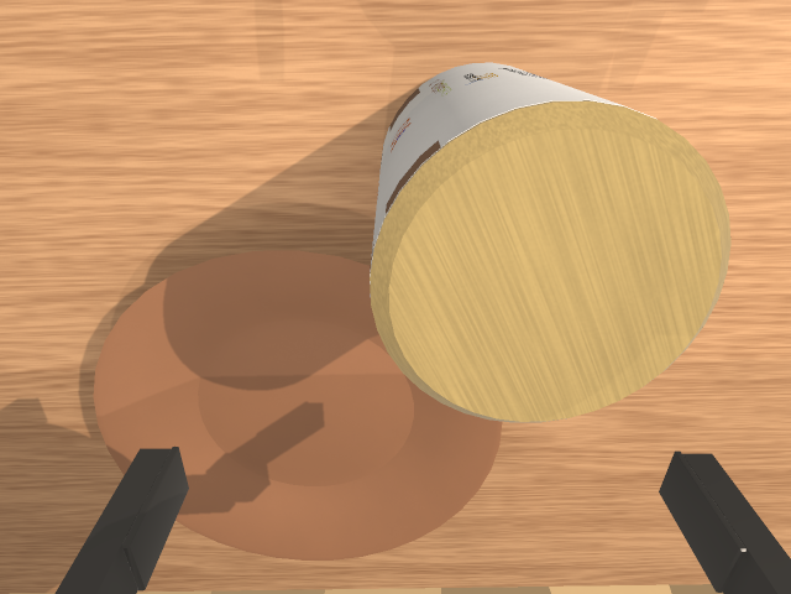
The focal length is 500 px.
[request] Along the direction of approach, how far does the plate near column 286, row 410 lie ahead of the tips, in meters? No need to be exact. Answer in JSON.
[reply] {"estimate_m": 0.11}
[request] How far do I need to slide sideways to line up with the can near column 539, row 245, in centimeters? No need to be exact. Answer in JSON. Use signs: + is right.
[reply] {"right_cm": 2}
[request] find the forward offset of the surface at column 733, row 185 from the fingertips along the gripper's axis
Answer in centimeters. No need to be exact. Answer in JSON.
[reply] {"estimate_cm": 12}
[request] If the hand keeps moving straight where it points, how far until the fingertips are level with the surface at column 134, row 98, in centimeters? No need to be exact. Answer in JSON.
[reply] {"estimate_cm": 12}
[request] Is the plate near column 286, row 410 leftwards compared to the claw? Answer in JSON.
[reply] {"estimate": true}
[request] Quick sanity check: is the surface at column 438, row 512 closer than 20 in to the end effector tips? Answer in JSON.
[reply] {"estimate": true}
